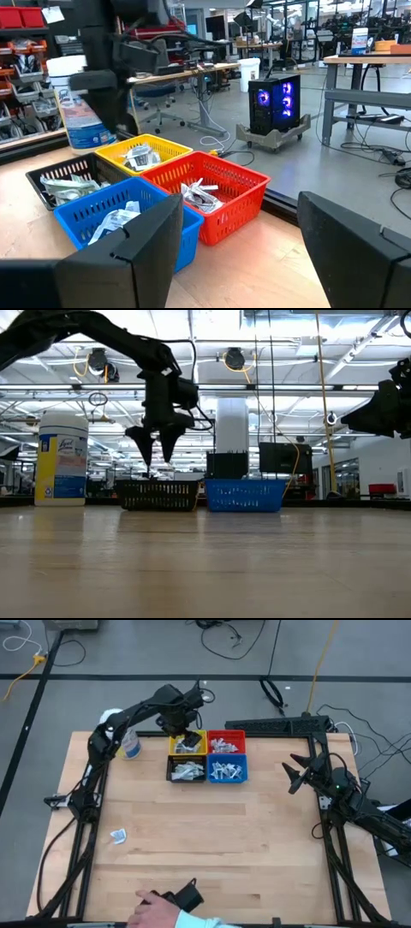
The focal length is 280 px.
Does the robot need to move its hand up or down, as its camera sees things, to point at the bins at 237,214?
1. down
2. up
1. down

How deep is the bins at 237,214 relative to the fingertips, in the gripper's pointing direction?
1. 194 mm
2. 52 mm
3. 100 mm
1. 194 mm

